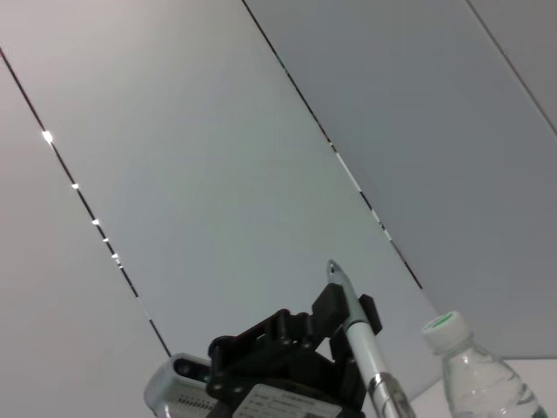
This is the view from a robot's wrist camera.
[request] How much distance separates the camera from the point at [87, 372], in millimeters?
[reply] Approximately 737 mm.
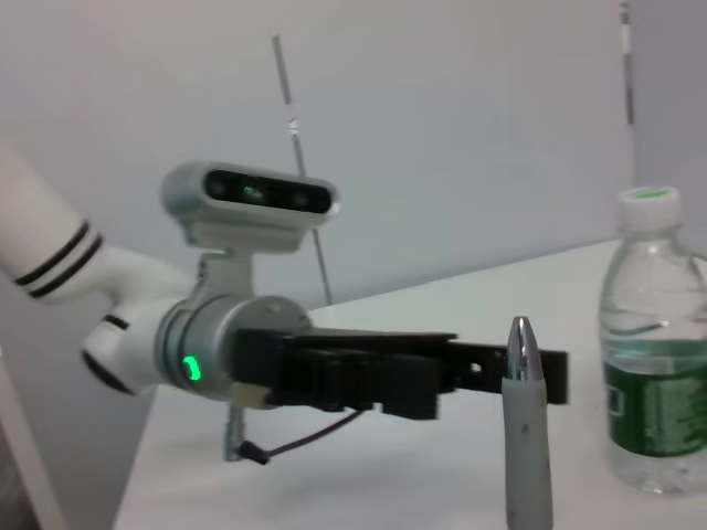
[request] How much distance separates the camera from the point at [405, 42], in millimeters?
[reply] Approximately 756 mm.
